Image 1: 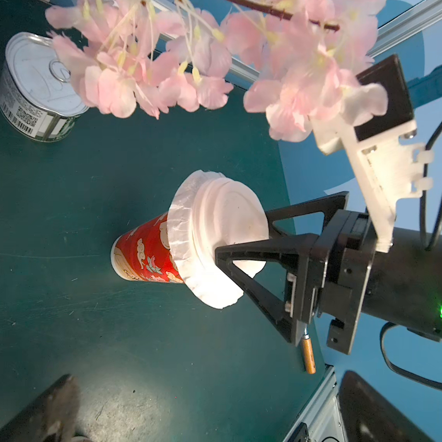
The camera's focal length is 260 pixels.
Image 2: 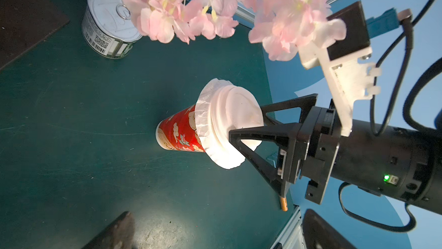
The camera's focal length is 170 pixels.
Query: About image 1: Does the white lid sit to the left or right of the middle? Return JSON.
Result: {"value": "left"}
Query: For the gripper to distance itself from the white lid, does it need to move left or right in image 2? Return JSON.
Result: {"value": "right"}
